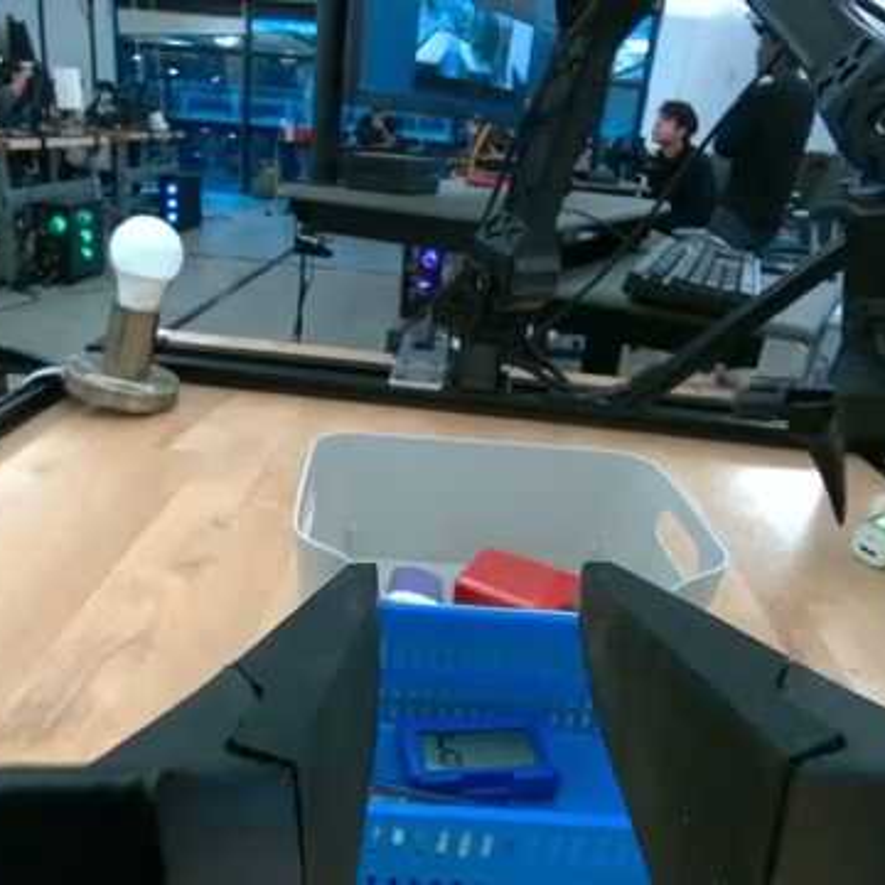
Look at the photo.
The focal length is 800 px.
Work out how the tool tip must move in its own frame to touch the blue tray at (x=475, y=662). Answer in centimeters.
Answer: right: 2.1 centimeters, down: 14.5 centimeters, forward: 19.2 centimeters
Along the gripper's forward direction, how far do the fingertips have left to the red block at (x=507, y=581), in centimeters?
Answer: approx. 27.2 centimeters
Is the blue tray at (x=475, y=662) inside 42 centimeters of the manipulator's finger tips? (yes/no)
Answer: yes
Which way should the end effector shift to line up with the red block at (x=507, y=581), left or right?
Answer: right
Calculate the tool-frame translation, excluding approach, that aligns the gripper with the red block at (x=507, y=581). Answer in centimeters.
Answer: right: 4.4 centimeters, down: 15.0 centimeters
